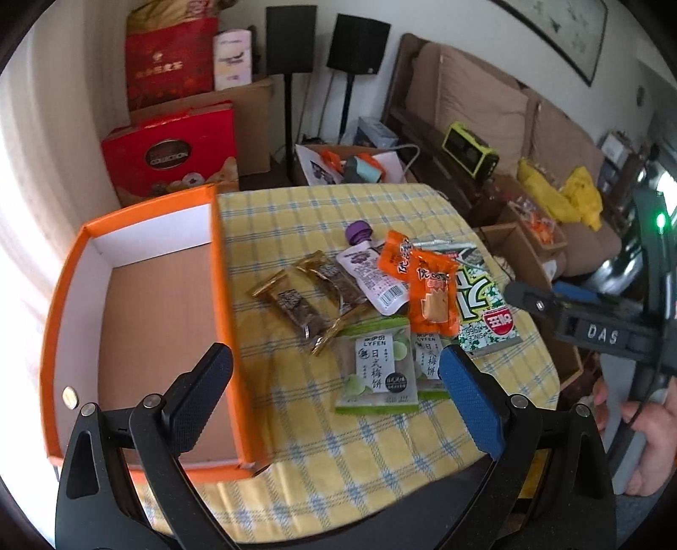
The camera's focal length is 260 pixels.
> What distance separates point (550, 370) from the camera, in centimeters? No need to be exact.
23
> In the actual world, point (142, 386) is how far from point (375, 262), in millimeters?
258
